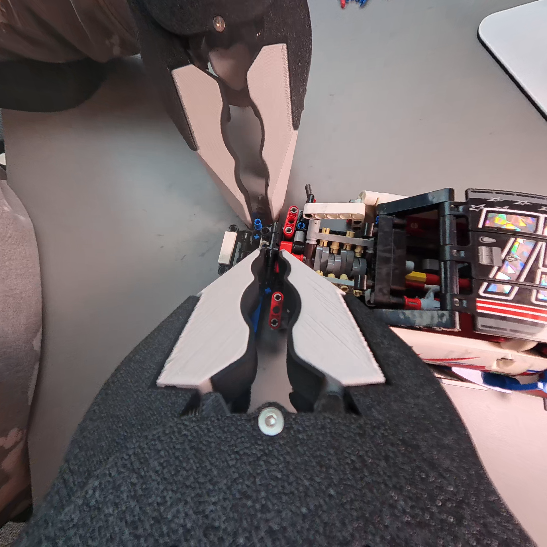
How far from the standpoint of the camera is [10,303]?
16.1 centimetres

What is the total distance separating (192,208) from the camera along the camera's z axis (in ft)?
0.655

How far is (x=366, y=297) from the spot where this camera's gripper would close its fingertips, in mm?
64

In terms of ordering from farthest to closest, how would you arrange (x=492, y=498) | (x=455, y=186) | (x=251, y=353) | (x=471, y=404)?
(x=455, y=186) → (x=471, y=404) → (x=251, y=353) → (x=492, y=498)

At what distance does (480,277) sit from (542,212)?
0.145 ft

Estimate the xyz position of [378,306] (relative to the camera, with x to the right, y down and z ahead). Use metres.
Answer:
(0.058, 0.018, 0.126)

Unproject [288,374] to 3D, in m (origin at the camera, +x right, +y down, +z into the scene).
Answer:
(0.005, 0.035, 0.080)

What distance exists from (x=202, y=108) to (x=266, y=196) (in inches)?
2.50

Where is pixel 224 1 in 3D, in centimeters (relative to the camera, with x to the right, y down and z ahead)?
(-2.4, -13.4, 11.3)

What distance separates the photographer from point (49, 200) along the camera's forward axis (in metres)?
0.207

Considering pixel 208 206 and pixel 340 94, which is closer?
pixel 208 206

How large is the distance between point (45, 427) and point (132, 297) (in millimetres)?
101

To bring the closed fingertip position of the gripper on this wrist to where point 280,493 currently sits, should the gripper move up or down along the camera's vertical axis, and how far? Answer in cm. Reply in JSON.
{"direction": "down", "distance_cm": 5.4}

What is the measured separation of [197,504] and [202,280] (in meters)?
0.152

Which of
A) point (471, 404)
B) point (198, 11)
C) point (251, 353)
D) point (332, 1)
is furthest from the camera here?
point (332, 1)

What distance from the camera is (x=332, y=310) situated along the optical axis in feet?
0.288

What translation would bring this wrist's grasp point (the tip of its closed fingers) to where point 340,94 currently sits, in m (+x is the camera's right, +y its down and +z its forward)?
(0.066, -0.162, 0.074)

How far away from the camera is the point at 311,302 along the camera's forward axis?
3.63 inches

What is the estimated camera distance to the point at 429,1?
0.844 feet

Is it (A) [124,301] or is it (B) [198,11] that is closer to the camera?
(B) [198,11]

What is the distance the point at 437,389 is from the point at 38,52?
1.251ft

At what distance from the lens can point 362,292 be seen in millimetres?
135

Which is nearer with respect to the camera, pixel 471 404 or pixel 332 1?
pixel 471 404

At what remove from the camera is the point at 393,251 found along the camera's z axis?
0.127m

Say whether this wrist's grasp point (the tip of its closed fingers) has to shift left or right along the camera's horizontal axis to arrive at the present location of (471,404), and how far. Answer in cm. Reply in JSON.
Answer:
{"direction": "right", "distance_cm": 13.1}

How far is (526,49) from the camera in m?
0.228

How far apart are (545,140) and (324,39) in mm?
234
